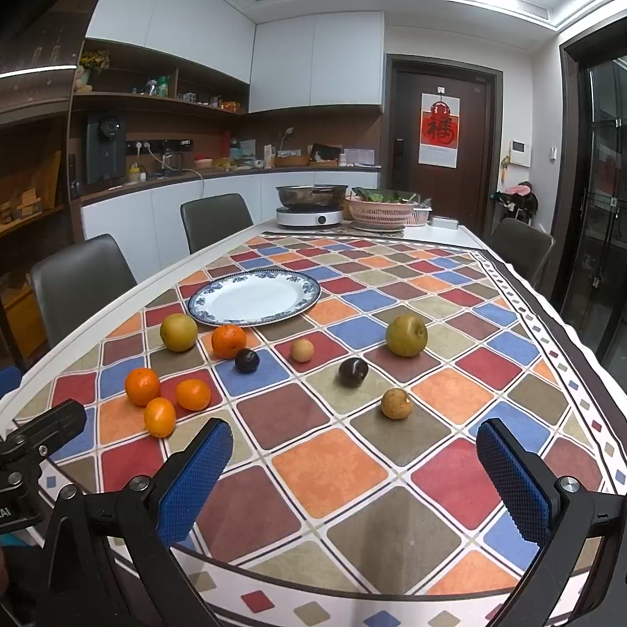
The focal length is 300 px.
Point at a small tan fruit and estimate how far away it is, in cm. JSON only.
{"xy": [397, 405], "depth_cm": 24.9}
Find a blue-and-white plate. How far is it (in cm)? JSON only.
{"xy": [257, 297], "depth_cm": 47.0}
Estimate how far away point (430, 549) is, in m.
0.153
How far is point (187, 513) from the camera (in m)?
0.065
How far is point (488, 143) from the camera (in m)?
1.983
